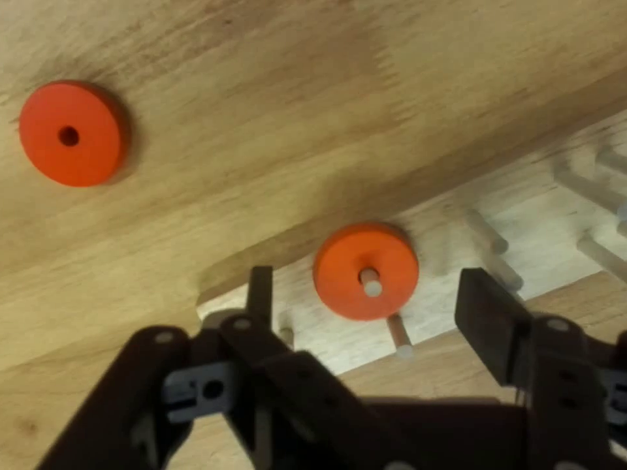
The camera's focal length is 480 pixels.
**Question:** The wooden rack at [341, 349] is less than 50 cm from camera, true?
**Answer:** Yes.

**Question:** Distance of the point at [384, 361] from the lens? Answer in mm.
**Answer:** 212 mm.

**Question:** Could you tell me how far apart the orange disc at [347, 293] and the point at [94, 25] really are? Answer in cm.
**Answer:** 12.8 cm.

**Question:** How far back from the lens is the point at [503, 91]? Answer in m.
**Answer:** 0.171 m.

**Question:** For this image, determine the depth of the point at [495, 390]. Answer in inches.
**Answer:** 8.6 in.

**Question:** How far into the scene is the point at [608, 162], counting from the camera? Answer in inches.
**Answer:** 6.5 in.

